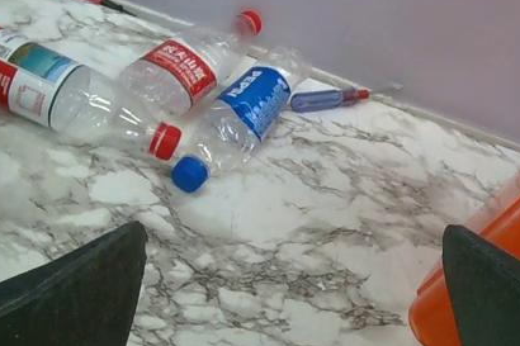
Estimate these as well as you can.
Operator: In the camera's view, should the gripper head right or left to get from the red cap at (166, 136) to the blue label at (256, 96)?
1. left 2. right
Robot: 2.
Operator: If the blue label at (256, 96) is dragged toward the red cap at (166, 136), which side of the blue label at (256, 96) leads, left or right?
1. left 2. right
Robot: 1.
